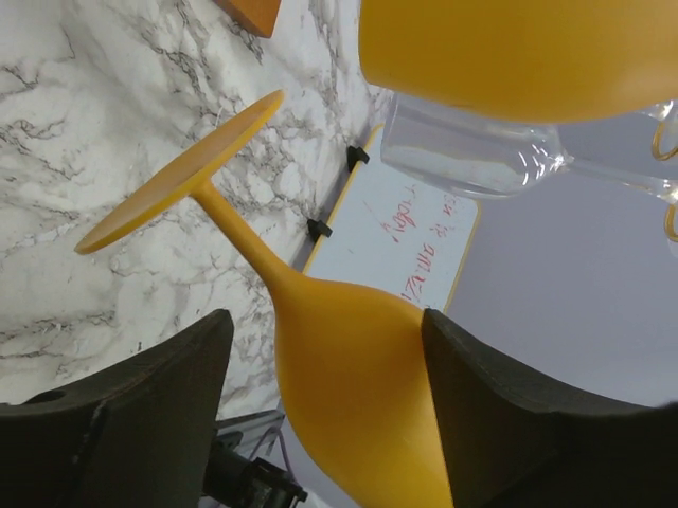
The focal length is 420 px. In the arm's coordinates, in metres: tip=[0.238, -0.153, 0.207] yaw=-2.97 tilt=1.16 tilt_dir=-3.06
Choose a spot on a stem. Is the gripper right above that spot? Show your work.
Stem: pixel (273, 272)
Spot straight below the gripper: (323, 311)
Offset right in the picture: about -0.001 m
Offset up in the picture: about 0.016 m
Picture right, in the arm's axes = (cos(yaw), sin(yaw)) = (cos(-2.97), sin(-2.97)) = (-0.985, -0.171)
Picture up, in the arm's axes = (-sin(yaw), cos(yaw)) = (0.171, -0.985)
Move = offset right * picture right + offset up * picture up = -0.001 * (-0.985, -0.171) + 0.016 * (0.171, -0.985) = (0.004, -0.016) m
Goal = tip + move = (0.238, -0.153) + (0.004, -0.016) = (0.242, -0.169) m
Length of the move = sqrt(0.004^2 + (-0.016)^2) = 0.016 m
Lined up (within 0.02 m)? 0.016 < 0.02, so yes
